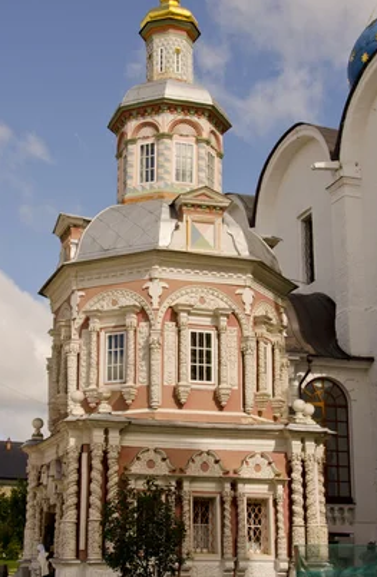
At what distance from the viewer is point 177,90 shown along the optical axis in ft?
83.5

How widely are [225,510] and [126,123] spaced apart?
1146 cm

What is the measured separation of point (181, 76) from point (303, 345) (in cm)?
896

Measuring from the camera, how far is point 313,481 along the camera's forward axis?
2074 centimetres

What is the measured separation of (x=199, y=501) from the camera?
66.1 ft

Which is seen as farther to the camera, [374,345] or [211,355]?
[374,345]

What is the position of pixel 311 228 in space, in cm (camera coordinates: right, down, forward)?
(453, -221, 3352)

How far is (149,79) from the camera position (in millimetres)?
26855

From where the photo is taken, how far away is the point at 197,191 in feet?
73.0

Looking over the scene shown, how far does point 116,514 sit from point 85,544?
1.69m

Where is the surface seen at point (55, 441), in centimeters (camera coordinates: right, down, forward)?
(-318, 366, 2151)

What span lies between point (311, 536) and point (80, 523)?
5.20 metres

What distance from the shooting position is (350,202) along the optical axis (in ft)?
98.7

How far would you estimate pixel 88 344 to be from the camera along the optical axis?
2175cm

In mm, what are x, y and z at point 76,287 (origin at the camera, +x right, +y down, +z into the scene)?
(-2741, -35, 22184)

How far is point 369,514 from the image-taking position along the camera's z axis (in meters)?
27.2

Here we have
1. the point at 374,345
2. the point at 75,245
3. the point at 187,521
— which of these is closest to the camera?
the point at 187,521

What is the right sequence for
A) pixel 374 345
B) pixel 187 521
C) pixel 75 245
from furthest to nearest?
pixel 374 345 > pixel 75 245 > pixel 187 521

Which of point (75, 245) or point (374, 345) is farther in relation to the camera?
point (374, 345)

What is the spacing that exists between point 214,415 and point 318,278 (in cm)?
1214

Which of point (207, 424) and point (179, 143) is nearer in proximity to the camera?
point (207, 424)

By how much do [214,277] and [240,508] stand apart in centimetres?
548

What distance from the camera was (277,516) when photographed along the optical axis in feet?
66.8
